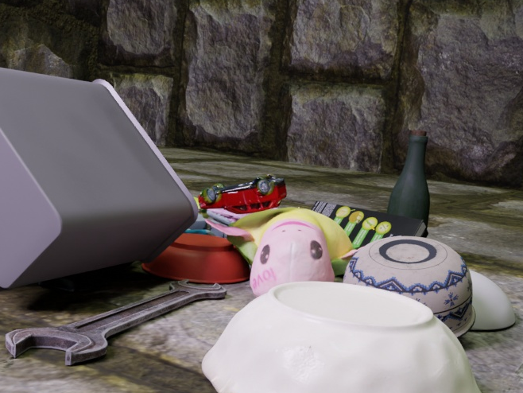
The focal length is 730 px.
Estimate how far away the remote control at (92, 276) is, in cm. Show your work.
Opposite edges: (39, 286), (132, 265)
True size across the view ≈ 9.7 cm
Size in the image = √((132 − 39)² + (286 − 265)²) = 95 px
Distance = focal length × true size ÷ size in the image = 730 × 9.7 ÷ 95 = 74.5 cm
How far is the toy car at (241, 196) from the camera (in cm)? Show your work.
Opposite edges: (198, 205), (286, 189)
True size across the view ≈ 9.0 cm
Size in the image = √((286 − 198)² + (205 − 189)²) = 89 px
Distance = focal length × true size ÷ size in the image = 730 × 9.0 ÷ 89 = 73.8 cm
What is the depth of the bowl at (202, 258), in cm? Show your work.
Opposite edges: (142, 264), (249, 274)
True size across the view ≈ 12.0 cm
Size in the image = √((249 − 142)² + (274 − 264)²) = 107 px
Distance = focal length × true size ÷ size in the image = 730 × 12.0 ÷ 107 = 81.9 cm
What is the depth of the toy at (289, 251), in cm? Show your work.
Opposite edges: (207, 220), (354, 251)
True size across the view ≈ 15.6 cm
Size in the image = √((354 − 207)² + (251 − 220)²) = 150 px
Distance = focal length × true size ÷ size in the image = 730 × 15.6 ÷ 150 = 75.9 cm
